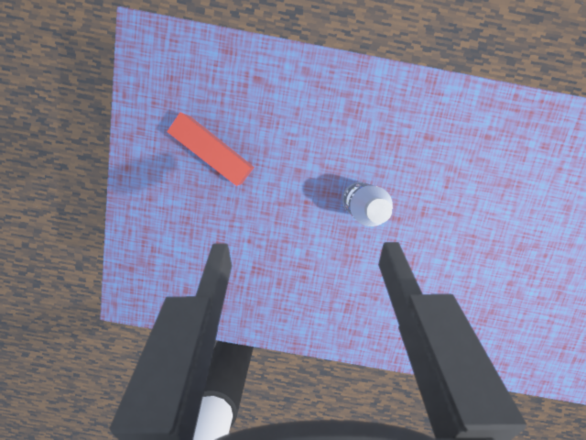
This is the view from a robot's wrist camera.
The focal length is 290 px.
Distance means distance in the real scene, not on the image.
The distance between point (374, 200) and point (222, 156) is 22 centimetres.
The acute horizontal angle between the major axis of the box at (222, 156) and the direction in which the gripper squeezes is 39 degrees.
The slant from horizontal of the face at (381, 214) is 0 degrees.
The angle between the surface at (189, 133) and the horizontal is 0 degrees.
